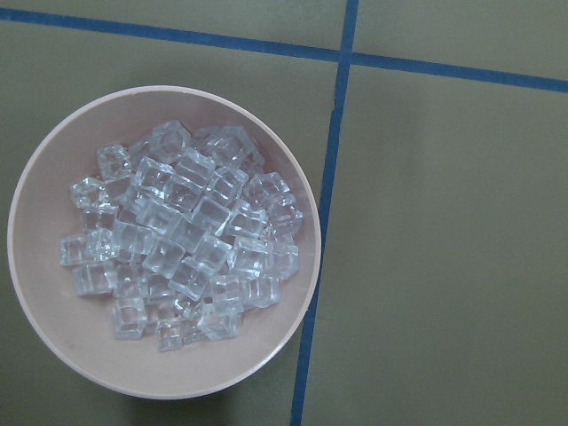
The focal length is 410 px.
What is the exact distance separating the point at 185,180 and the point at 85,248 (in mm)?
92

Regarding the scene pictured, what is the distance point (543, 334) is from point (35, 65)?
1.650 ft

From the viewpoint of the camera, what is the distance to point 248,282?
30.8 cm

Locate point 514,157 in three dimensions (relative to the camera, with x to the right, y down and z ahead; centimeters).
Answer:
(19.8, -4.7, 35.5)

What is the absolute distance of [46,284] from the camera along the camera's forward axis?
0.288m

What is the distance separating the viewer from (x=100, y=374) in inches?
10.66

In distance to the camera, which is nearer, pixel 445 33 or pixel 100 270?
pixel 100 270

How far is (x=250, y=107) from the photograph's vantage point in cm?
35.4

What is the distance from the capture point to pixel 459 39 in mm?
350

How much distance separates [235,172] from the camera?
0.303 meters

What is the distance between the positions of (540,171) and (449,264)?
11.2 cm

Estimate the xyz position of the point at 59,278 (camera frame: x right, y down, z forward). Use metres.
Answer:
(-0.165, 0.049, 0.300)

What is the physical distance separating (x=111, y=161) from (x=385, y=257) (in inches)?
9.36

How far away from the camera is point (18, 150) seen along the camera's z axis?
358 millimetres

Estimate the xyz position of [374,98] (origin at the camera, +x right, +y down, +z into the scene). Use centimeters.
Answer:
(7.6, -9.7, 35.3)

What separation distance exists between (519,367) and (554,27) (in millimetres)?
297

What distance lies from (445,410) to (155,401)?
0.258 metres

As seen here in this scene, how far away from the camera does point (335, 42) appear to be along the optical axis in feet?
1.151

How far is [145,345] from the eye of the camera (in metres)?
0.313

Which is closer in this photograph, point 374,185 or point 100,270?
point 100,270

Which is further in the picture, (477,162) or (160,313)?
(477,162)
